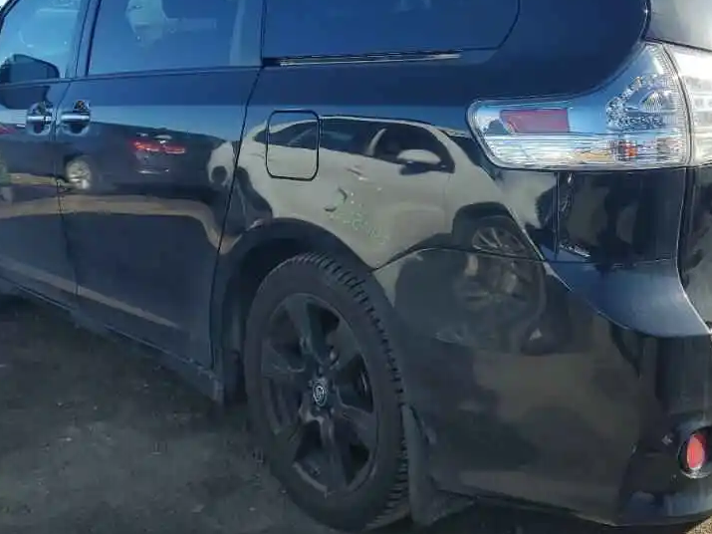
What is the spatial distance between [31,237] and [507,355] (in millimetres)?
2915

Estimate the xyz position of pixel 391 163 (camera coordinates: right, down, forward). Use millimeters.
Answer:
(93, -267, 2581)

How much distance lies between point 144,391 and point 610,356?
2715 millimetres

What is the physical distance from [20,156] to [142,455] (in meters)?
1.57

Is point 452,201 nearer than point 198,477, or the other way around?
point 452,201

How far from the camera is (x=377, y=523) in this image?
294 cm

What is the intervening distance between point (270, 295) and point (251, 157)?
0.43 metres

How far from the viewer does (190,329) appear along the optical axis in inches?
140

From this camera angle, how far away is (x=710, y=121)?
7.07ft

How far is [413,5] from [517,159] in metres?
0.65

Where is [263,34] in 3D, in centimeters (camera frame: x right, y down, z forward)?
(-29, -74, 318)

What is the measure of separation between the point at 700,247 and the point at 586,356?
36 centimetres

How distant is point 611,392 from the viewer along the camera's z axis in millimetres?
2193

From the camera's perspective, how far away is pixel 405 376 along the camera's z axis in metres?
2.64

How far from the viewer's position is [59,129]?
4.18m

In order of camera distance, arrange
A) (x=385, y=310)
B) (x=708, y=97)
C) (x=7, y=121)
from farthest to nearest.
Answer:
(x=7, y=121) → (x=385, y=310) → (x=708, y=97)

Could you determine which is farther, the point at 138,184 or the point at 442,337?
the point at 138,184

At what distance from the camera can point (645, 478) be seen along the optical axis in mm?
2228

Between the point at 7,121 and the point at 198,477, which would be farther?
the point at 7,121

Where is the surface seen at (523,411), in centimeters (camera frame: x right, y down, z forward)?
(40, 34, 237)

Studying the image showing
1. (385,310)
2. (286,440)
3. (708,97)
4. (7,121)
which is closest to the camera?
(708,97)

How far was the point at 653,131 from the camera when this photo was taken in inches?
83.8

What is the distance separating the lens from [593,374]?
87.0 inches
